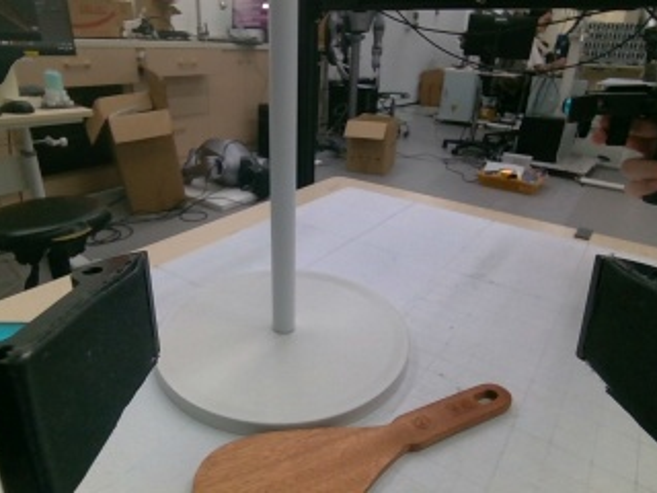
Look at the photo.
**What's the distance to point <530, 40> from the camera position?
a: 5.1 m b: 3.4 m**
b: 3.4 m

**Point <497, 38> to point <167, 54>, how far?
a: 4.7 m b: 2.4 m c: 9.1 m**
b: 2.4 m

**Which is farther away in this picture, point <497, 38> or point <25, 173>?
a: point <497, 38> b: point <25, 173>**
a: point <497, 38>

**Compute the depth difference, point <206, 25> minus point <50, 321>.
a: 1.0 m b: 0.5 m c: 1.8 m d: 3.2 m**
d: 3.2 m

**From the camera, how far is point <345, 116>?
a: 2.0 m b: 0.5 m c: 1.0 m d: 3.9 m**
d: 3.9 m

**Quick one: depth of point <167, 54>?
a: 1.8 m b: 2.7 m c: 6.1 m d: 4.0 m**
b: 2.7 m

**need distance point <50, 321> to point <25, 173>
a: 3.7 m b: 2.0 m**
b: 2.0 m

